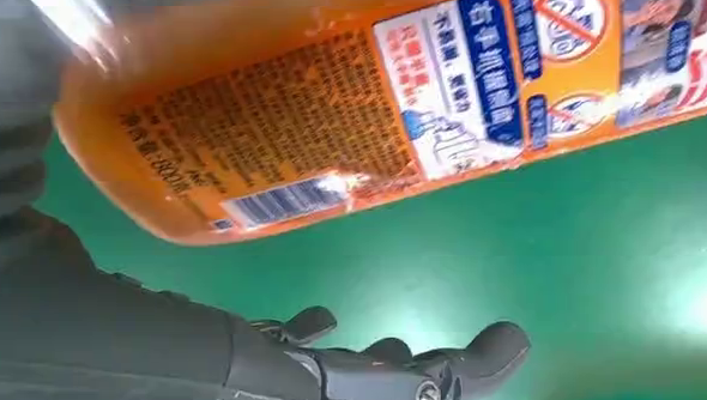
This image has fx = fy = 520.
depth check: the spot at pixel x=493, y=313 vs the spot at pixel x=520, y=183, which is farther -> The spot at pixel x=493, y=313 sits farther back.
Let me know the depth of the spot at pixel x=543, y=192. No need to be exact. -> Maybe 214 mm.
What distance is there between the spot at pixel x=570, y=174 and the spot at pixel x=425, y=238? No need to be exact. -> Looks like 72 mm.
